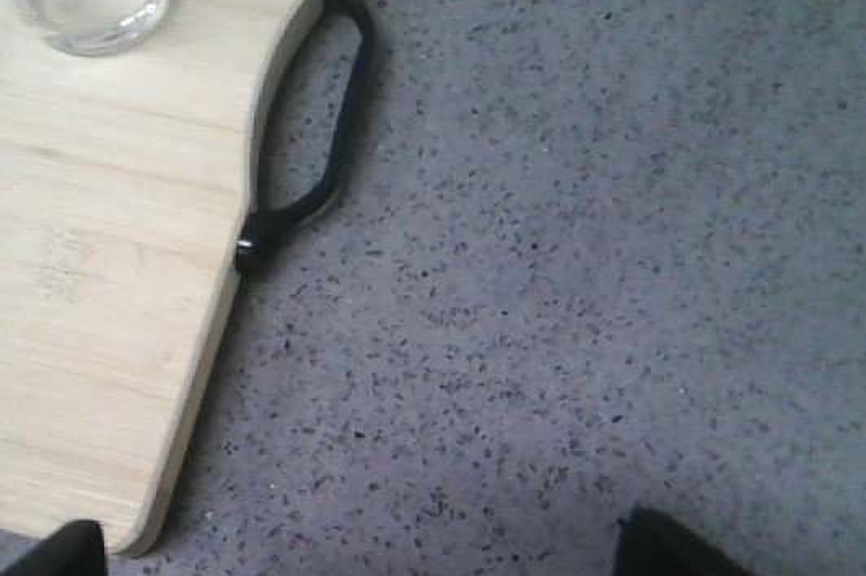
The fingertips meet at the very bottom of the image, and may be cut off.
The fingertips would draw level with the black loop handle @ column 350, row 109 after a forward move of 5.8 in.
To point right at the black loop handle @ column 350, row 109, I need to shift 0.2 in to the left and 2.2 in up.
